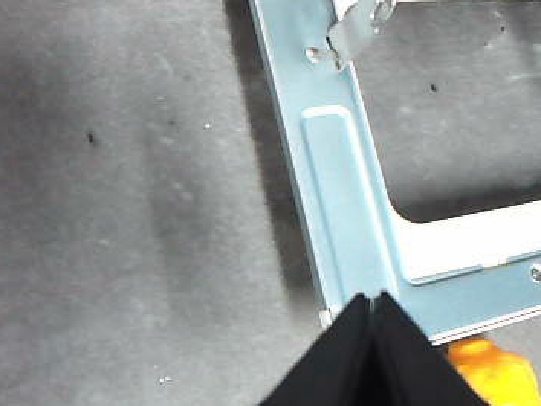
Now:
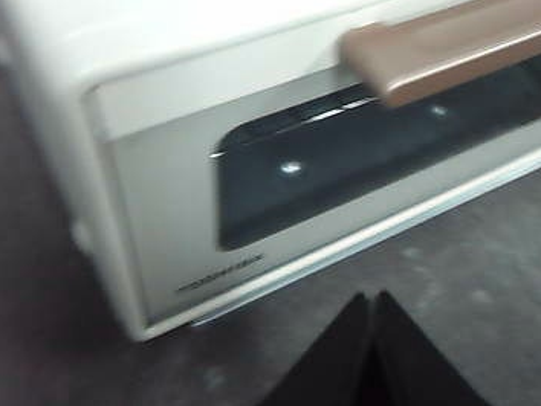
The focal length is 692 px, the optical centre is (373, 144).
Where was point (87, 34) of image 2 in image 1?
out of view
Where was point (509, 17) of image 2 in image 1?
out of view
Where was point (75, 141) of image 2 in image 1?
out of view
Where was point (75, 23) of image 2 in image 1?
out of view
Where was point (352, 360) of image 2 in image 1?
on the gripper
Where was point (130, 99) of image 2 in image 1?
out of view
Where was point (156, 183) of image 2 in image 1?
out of view
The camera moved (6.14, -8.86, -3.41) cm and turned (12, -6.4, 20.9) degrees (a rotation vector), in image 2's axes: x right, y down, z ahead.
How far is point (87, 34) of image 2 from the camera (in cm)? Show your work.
Same point in image 1: out of view, so can't triangulate
Depth ≈ 17.6 cm
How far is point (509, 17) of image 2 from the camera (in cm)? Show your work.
Same point in image 1: out of view, so can't triangulate
Depth ≈ 23.0 cm
